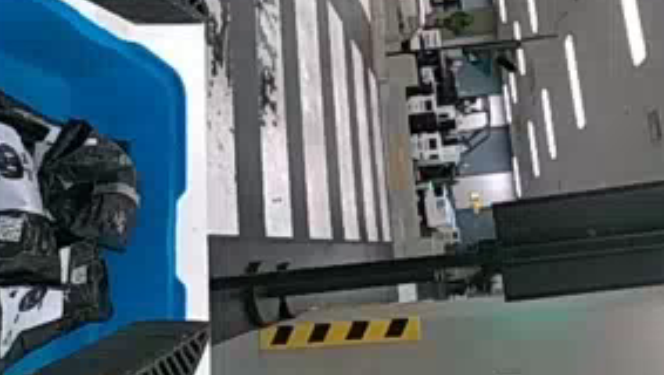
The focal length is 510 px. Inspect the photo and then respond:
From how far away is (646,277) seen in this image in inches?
62.36

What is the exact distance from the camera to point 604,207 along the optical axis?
161.2 centimetres

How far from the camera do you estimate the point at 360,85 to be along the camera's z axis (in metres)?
5.812

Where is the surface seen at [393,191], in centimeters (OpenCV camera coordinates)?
(89.0, 5.0, 731.1)

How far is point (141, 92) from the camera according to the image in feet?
1.657

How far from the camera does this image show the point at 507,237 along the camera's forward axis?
1.661 meters

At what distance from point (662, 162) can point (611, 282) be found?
2927mm

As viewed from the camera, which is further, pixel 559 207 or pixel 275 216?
pixel 275 216

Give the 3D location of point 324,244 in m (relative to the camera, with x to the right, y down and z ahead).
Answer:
(-0.042, 0.425, 3.837)

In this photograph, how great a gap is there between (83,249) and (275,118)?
108.75 inches

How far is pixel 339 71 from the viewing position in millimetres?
4813

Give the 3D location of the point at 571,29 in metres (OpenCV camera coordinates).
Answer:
(3.051, -2.027, 6.105)

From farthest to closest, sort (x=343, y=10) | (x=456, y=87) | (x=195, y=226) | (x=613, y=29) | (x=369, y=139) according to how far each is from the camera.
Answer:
(x=456, y=87)
(x=369, y=139)
(x=343, y=10)
(x=613, y=29)
(x=195, y=226)

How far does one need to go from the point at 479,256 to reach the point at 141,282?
1.317 metres

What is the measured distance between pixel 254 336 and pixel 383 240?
3845mm

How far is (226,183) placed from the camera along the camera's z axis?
8.029 ft

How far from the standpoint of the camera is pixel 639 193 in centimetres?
160.3

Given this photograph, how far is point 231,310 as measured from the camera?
2351 millimetres

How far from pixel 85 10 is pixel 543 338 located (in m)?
2.249

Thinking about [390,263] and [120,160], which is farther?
[390,263]

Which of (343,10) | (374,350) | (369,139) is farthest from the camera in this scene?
(369,139)

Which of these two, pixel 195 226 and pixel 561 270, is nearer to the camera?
pixel 195 226

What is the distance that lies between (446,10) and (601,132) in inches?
147.11
